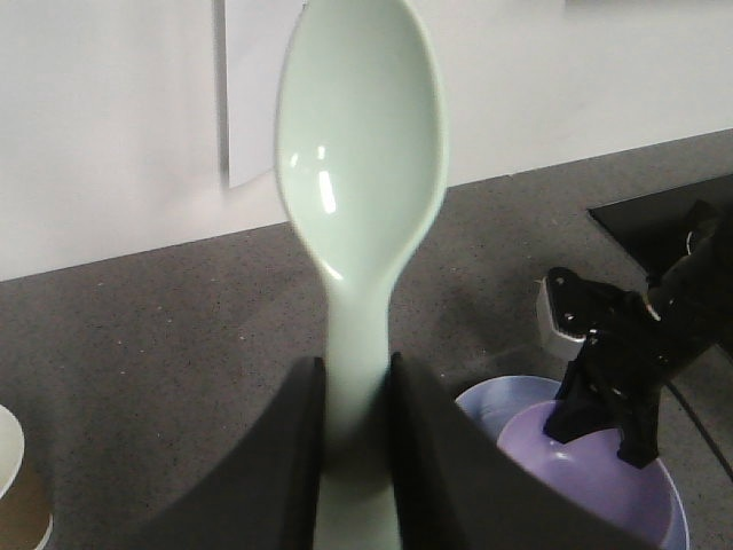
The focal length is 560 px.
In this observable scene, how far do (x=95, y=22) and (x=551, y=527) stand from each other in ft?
1.681

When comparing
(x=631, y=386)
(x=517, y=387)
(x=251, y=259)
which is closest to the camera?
(x=631, y=386)

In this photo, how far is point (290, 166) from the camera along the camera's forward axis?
0.131 m

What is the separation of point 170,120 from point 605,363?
1.439ft

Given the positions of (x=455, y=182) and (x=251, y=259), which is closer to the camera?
(x=251, y=259)

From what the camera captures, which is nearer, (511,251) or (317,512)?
(317,512)

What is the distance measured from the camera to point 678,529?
0.475 m

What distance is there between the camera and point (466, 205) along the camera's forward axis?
777 millimetres

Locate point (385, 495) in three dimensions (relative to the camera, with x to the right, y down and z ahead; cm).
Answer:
(0.6, 4.8, 11.0)

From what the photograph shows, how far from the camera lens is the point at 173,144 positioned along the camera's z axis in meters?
0.575

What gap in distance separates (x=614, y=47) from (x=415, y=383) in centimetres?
76.6

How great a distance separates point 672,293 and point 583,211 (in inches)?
16.71

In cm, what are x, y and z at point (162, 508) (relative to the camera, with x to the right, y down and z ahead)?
(-15.5, 21.4, 46.8)

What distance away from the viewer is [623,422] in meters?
0.416

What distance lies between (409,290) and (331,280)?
55.0 cm

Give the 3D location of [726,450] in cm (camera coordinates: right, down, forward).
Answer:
(36.8, 20.1, 56.2)

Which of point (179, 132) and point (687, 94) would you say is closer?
point (179, 132)

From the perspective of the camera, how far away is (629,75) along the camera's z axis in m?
0.787

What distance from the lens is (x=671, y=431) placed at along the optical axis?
1.873ft

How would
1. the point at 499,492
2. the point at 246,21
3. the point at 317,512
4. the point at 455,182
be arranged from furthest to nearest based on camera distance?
the point at 455,182
the point at 246,21
the point at 317,512
the point at 499,492

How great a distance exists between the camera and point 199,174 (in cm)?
61.3

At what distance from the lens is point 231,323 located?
1.975 feet

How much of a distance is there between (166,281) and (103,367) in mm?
116
